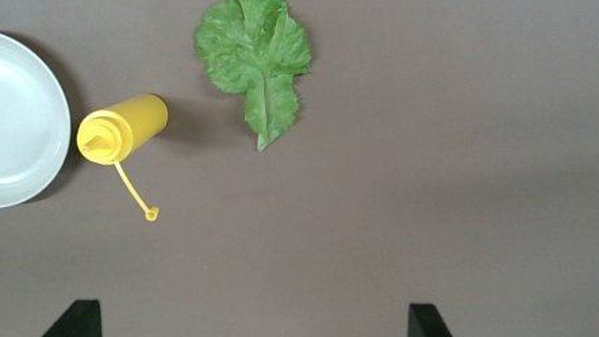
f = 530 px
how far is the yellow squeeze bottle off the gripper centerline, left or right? Something like 0.140m left.
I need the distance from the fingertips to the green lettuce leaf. Around 0.426m to the green lettuce leaf.
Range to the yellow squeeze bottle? Its depth is about 0.450m.
